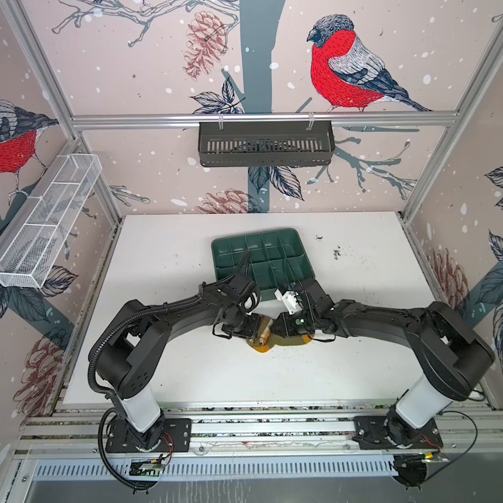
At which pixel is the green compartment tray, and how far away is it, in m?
(276, 257), 1.104 m
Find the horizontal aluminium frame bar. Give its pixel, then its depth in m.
(403, 119), 0.932 m
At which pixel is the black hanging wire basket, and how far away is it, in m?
(220, 144), 0.952 m
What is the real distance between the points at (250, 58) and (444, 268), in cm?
91.5
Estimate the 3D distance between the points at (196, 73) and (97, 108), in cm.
31.7
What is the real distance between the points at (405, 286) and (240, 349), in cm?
59.3
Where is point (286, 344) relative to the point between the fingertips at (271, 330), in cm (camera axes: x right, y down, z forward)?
4.1, 3.8, -0.8
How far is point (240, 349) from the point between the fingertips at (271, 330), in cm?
10.6
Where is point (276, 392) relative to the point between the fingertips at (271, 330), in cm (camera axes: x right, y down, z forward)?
0.4, 14.0, -8.1
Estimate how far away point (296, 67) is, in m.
0.867
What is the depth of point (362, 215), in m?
1.249
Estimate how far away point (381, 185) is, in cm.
117.1
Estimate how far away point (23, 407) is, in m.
0.760
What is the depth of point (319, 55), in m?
0.838
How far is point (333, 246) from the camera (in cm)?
112.8
